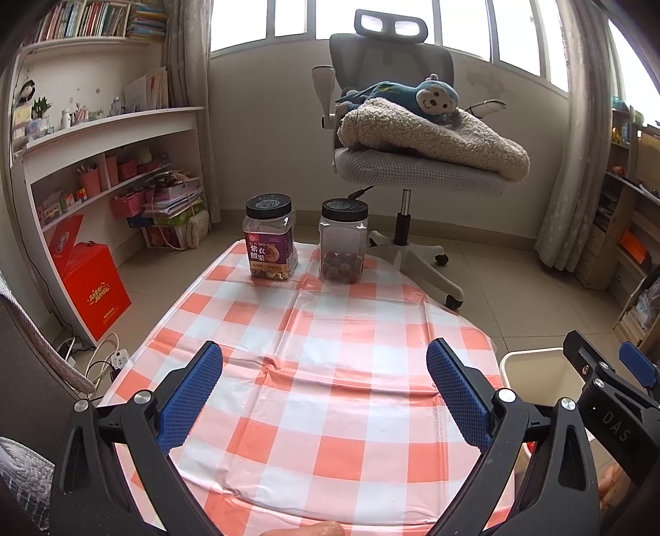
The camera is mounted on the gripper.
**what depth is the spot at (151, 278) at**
102.0 cm

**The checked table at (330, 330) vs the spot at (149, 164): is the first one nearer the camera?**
Yes

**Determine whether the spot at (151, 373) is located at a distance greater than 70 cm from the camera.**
No

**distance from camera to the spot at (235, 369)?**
35.4 cm

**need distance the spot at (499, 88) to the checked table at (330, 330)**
146.3 cm

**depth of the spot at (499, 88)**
82.2 cm

